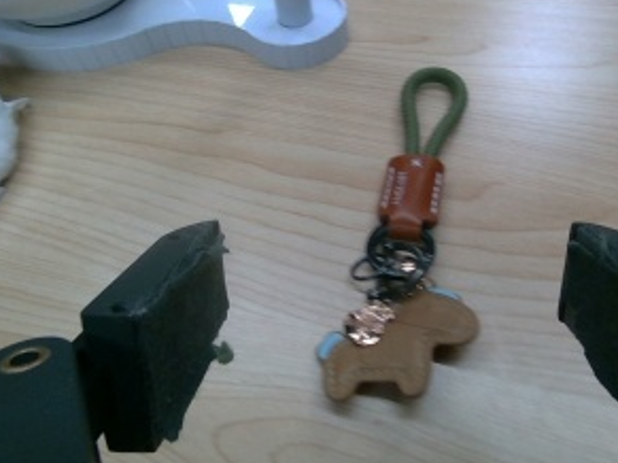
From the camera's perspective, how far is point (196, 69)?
0.266 meters

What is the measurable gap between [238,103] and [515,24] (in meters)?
0.165

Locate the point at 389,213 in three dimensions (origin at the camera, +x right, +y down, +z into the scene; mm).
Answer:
(33, -7, 184)

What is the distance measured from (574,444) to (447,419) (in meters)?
0.041

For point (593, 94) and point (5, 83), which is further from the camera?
point (5, 83)

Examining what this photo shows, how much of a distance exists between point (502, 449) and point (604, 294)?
9.0 centimetres

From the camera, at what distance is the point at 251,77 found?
0.838 ft

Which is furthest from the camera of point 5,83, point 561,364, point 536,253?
point 5,83

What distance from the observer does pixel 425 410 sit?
0.153 m

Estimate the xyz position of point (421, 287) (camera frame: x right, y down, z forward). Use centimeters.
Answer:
(4.2, 2.1, 16.9)

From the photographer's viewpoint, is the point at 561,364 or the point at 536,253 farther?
the point at 536,253

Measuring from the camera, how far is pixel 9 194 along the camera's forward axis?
0.231 meters

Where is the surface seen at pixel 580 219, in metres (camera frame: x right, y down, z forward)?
(0.114, -0.005, 0.182)

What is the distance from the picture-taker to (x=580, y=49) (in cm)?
23.6

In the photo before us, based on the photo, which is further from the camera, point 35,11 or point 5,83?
point 5,83

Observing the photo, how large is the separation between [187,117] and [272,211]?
0.258 feet

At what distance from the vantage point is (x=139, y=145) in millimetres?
238

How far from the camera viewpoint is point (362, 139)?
0.726ft

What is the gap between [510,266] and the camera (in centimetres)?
17.6

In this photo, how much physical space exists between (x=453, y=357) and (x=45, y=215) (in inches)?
7.39

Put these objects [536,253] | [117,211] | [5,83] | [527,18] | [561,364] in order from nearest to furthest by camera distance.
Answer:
[561,364] → [536,253] → [117,211] → [527,18] → [5,83]

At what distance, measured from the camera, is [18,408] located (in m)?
0.058

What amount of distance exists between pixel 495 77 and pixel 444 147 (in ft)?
0.188
